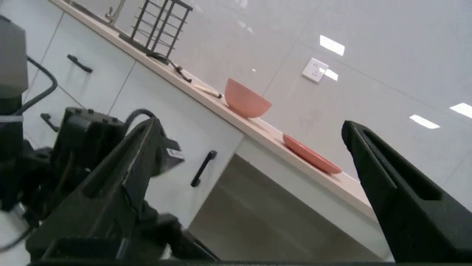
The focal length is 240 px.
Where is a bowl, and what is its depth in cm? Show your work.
Position in the image: (247, 99)
Opposite edges: (225, 90), (263, 113)
Size in the image = sqrt((263 - 225)^2 + (113 - 90)^2) = 44 px
True size ≈ 12.3 cm
Depth = focal length * true size / size in the image = 240 * 12.3 / 44 = 67.1 cm
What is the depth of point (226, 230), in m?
0.872
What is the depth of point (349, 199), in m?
0.473
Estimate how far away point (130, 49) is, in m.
0.681
